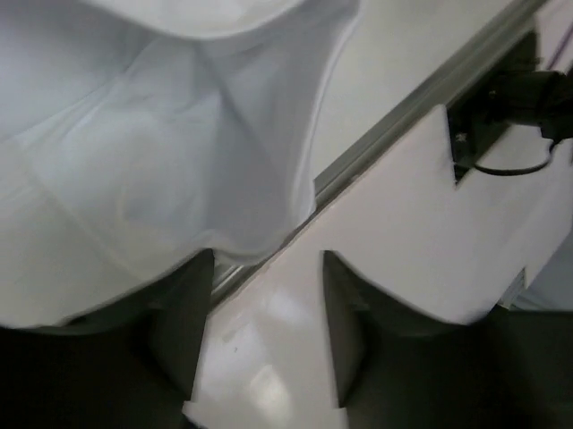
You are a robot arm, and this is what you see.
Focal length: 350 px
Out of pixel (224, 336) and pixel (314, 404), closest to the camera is pixel (224, 336).
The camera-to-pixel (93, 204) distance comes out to 22cm.
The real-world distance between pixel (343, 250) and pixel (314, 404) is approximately 22cm.
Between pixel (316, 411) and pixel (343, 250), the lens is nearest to pixel (343, 250).
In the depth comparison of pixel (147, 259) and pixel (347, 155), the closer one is pixel (147, 259).
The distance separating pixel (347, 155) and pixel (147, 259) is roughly 20cm.
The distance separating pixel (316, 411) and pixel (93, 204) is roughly 39cm.
